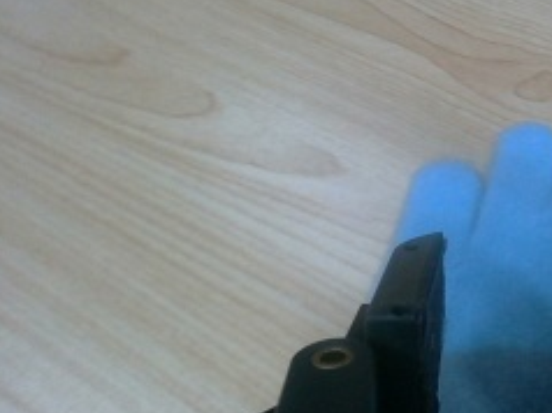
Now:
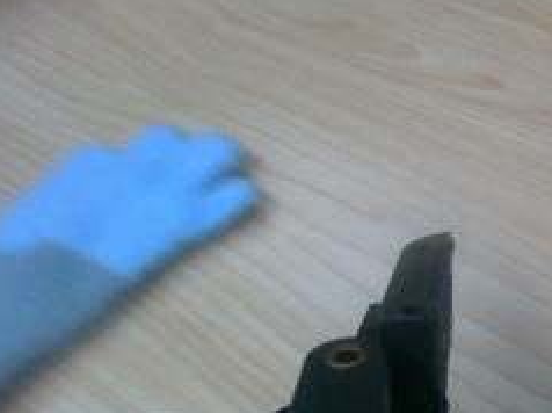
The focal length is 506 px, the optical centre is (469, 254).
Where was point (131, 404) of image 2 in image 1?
out of view
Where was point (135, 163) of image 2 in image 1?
out of view
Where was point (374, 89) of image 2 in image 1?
[137, 182]
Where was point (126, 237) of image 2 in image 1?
out of view
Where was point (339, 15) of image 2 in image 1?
[107, 36]
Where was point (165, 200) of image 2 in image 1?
out of view
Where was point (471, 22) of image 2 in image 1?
[312, 42]
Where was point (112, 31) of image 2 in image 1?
out of view
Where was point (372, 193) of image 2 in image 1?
[98, 402]
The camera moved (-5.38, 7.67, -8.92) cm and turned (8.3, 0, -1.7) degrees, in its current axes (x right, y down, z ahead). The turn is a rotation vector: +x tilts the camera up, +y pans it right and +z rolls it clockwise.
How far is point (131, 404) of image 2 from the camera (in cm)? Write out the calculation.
Same point in image 1: out of view, so can't triangulate
Depth ≈ 16.1 cm
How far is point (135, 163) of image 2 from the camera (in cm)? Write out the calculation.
Same point in image 1: out of view, so can't triangulate
Depth ≈ 20.3 cm
